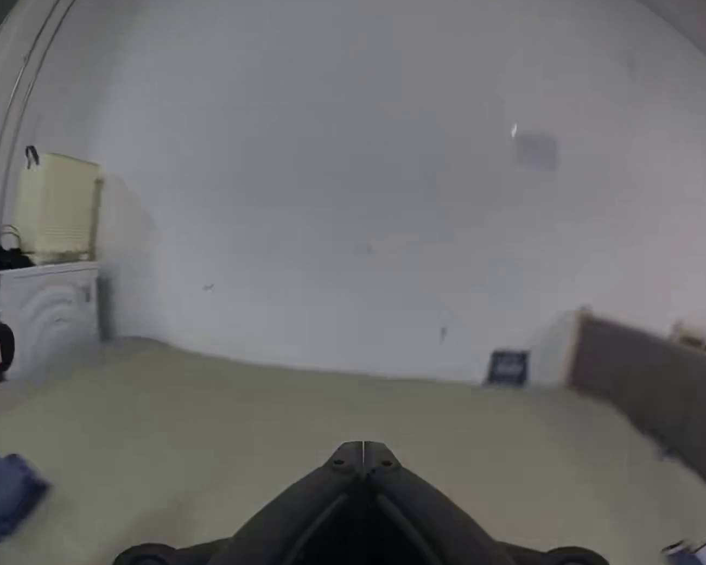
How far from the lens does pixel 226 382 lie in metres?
0.896

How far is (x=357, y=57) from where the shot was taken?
111.6cm

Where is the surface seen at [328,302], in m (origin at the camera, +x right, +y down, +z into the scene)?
(-0.095, 0.076, 1.169)

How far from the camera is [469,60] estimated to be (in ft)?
3.540

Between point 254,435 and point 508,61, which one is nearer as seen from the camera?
point 254,435

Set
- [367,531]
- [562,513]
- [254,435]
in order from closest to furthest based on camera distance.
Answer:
[367,531] < [562,513] < [254,435]

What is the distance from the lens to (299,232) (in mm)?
1170

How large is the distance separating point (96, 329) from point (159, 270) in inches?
17.29

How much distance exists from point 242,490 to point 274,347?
77.2 cm

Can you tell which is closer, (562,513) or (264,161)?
(562,513)

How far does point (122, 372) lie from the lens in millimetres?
820

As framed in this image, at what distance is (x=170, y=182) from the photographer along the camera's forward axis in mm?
1208

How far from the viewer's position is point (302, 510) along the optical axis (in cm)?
6.4

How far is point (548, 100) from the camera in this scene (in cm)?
105.9

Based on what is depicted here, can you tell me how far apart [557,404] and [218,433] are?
1048mm

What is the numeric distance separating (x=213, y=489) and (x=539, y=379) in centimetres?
125.8

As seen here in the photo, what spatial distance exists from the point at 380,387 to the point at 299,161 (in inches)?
35.47

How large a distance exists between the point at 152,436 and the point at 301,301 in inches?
29.12

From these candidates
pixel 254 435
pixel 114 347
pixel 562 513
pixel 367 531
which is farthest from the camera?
pixel 114 347

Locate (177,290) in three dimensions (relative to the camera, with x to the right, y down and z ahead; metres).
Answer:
(-0.774, 0.020, 1.222)

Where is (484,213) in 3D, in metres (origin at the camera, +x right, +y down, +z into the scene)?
(0.506, -0.278, 1.114)

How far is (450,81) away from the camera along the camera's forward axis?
1094mm

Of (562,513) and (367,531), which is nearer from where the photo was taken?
(367,531)
